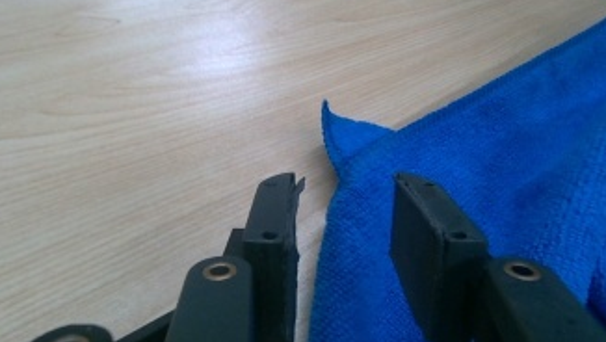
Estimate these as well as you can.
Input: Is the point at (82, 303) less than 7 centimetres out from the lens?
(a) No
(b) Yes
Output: (a)
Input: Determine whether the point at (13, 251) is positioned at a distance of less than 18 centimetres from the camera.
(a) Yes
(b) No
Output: (a)
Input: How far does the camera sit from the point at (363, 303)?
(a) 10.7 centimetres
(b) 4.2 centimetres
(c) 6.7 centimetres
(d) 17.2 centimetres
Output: (a)
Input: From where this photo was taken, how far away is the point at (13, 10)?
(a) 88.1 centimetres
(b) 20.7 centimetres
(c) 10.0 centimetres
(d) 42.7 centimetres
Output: (b)
